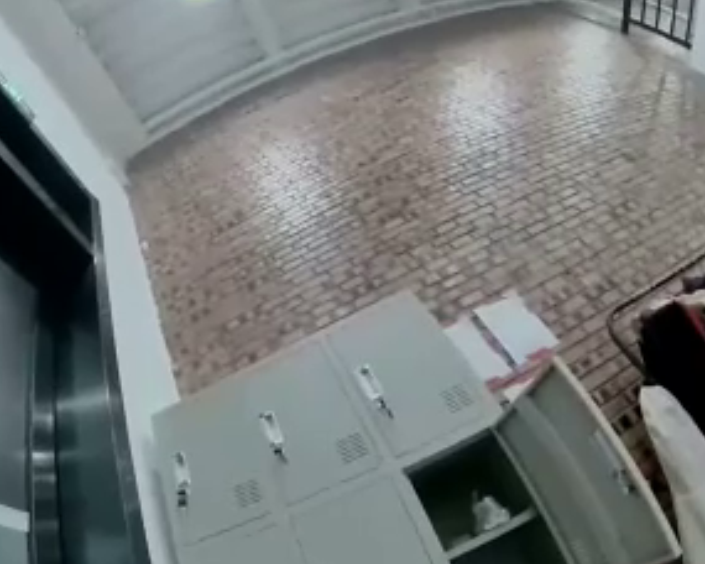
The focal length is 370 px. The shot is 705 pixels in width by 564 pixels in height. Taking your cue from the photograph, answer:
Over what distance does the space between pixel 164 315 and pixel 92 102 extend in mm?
2611

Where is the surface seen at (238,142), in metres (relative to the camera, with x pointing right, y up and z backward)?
(-0.829, 1.137, -2.960)

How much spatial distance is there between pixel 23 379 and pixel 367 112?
2.718 m

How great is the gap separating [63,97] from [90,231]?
7.464ft

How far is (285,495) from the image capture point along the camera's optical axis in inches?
31.16

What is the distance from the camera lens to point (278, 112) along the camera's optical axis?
10.327ft

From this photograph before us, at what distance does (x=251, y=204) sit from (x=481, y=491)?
78.73 inches

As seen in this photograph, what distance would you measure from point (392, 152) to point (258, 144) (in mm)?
1032

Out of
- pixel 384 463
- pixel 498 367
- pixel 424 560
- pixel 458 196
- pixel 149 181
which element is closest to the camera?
pixel 424 560

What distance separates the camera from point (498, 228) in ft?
6.107

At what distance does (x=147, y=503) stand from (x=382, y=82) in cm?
329.9

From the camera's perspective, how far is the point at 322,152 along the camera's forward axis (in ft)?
8.452

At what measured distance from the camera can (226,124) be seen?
3.257 meters

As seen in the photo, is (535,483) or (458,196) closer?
(535,483)

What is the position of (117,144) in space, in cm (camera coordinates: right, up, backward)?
(-215.9, 150.7, -330.9)

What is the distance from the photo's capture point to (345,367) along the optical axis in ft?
3.359

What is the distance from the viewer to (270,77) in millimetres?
3788

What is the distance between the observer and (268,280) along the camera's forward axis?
1882 mm

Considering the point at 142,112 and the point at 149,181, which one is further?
the point at 142,112

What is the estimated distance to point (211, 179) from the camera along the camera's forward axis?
2.690 metres

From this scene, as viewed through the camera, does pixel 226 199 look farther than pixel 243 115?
No

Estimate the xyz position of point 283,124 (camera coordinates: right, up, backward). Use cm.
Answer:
(-47.5, 123.1, -297.1)

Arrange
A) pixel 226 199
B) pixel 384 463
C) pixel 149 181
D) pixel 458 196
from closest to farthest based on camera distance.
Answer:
pixel 384 463, pixel 458 196, pixel 226 199, pixel 149 181
